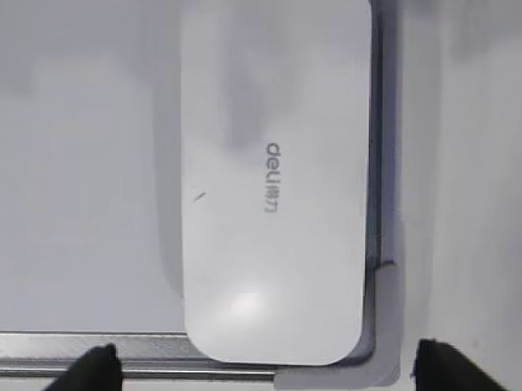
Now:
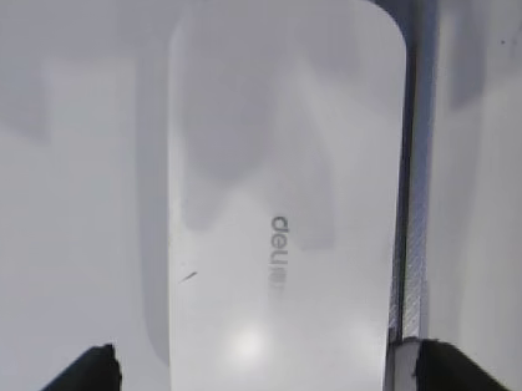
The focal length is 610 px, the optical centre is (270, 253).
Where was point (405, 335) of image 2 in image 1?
[383, 259]
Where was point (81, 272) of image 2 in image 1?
[107, 217]
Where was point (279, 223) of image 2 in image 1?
[273, 148]
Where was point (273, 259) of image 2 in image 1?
[268, 179]
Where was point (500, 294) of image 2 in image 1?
[465, 228]
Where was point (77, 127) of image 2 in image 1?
[105, 93]
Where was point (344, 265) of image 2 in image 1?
[326, 185]
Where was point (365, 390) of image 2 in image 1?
[347, 295]
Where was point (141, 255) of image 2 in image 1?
[157, 201]
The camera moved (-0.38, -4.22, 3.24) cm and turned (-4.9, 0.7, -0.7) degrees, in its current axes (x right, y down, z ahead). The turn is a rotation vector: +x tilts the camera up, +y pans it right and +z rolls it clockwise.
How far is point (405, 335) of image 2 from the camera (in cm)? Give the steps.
In image 1: (383, 259)
Lens distortion: small
With the camera's turn undone = (383, 259) rotated by (4.9, -0.7, 0.7) degrees = (376, 208)
Parallax in y = 208 - 335 = -127 px
Pixels from centre = 208 - 253 = -45 px
Depth = (focal length * move down - pixels from centre * move ahead) / parallax = (610 * (-4.22) - (-45) * 3.24) / (-127) = (-2574.2 - (-145.8)) / (-127) = -2428.4 / (-127) = 19.1 cm
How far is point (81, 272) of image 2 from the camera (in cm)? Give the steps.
In image 1: (107, 217)
Lens distortion: small
With the camera's turn undone = (107, 217) rotated by (4.9, -0.7, 0.7) degrees = (98, 162)
Parallax in y = 162 - 272 = -110 px
Pixels from centre = 162 - 253 = -91 px
Depth = (focal length * move down - pixels from centre * move ahead) / parallax = (610 * (-4.22) - (-91) * 3.24) / (-110) = (-2574.2 - (-294.84)) / (-110) = -2279.36 / (-110) = 20.7 cm
